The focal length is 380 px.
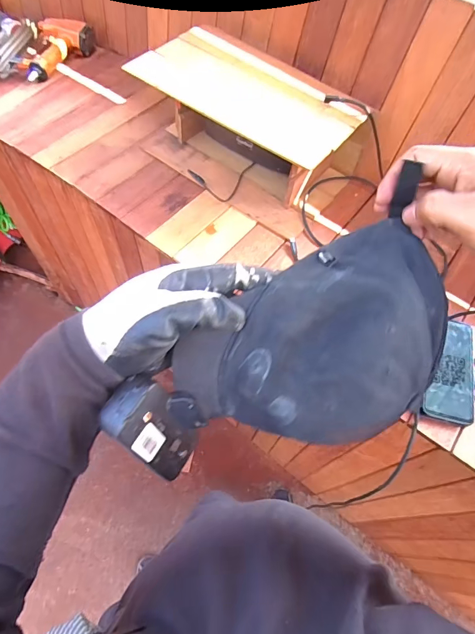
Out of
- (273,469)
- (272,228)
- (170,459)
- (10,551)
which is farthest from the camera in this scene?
(273,469)

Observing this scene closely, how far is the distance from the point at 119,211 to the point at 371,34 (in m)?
0.553

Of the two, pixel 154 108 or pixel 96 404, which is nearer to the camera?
pixel 96 404

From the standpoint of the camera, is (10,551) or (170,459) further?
(170,459)

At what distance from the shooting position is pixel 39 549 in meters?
0.284

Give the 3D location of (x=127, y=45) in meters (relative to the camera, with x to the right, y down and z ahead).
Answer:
(-0.285, -0.705, 0.999)

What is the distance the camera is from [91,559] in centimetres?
115.4

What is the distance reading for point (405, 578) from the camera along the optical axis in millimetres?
1188

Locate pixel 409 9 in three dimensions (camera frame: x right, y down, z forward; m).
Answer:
(0.280, -0.502, 0.628)

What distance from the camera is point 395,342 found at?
259mm

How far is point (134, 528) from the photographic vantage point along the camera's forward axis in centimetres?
121.1

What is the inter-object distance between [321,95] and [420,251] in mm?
500

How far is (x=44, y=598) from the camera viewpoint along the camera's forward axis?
1.100 meters

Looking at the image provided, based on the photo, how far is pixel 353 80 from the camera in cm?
73.7

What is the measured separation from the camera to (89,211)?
855 millimetres

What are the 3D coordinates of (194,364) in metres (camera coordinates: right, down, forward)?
(-0.032, 0.036, 0.290)

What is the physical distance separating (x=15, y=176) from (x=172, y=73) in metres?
0.498

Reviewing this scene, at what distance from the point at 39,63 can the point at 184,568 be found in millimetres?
1089

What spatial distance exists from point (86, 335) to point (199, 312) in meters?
0.078

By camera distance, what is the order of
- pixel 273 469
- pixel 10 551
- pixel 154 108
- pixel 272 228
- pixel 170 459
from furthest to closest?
pixel 273 469, pixel 154 108, pixel 272 228, pixel 170 459, pixel 10 551

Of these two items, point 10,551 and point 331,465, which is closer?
point 10,551

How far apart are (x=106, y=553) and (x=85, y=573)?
0.233 ft

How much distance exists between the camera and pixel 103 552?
1165 mm
